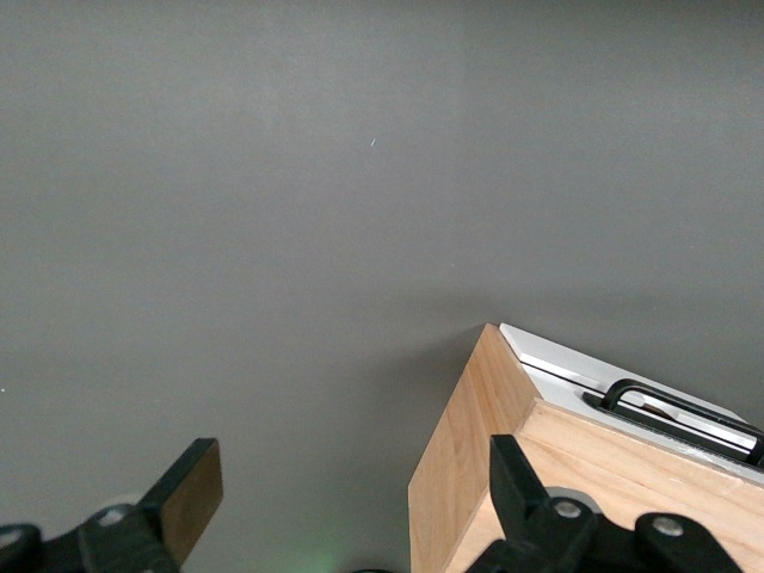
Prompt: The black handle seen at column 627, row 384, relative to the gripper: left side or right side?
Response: Right

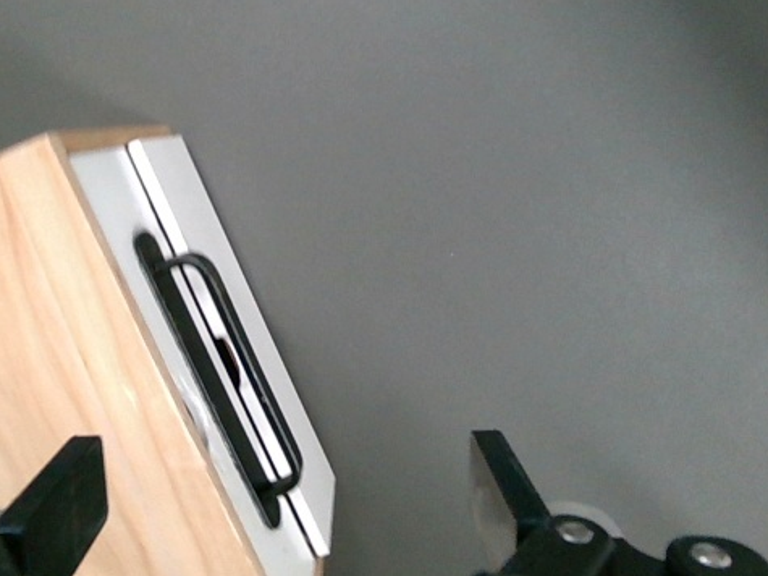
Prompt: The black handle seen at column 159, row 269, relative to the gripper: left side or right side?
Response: Left

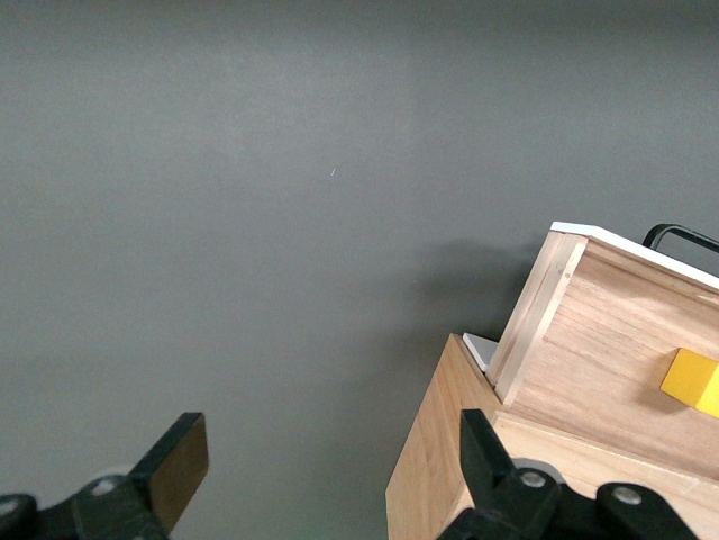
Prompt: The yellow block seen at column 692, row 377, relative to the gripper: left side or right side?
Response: Right

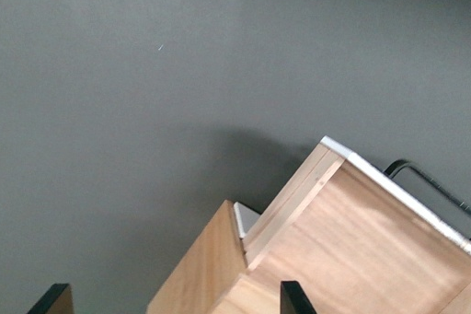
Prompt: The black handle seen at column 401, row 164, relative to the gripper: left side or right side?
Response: Right

